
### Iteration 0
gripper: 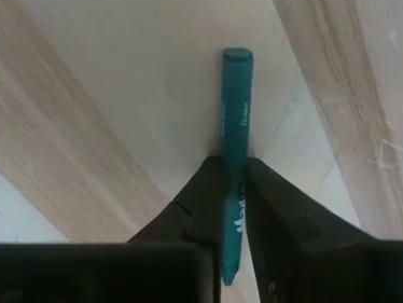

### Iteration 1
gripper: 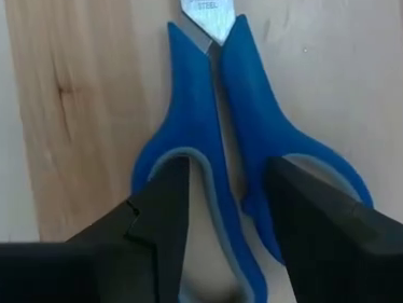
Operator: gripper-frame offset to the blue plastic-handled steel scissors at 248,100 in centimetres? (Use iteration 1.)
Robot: 0.5 right, 2.2 up, 0.2 forward
